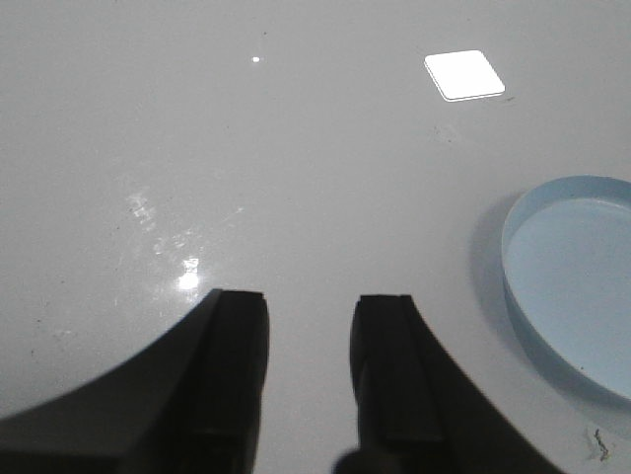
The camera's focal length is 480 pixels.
Seen from the camera, the spot at pixel column 571, row 70 lies at a depth of 52 centimetres.
distance from the spot at pixel column 239, row 210 to the spot at pixel column 104, row 147 is roughly 14 centimetres
Given the spot at pixel column 552, row 136 and the spot at pixel column 239, row 210, the farther one from the lens is the spot at pixel column 552, row 136.
Behind the spot at pixel column 128, row 374, at a greater camera distance, sits the spot at pixel column 451, row 91, by 41 centimetres.
The scene depth at the spot at pixel column 557, row 181 is 40 centimetres.
From where the picture was taken, the spot at pixel column 104, row 147 is about 42 centimetres away.
Going straight from the spot at pixel column 552, row 136 to the spot at pixel column 571, row 70 covers 11 centimetres.
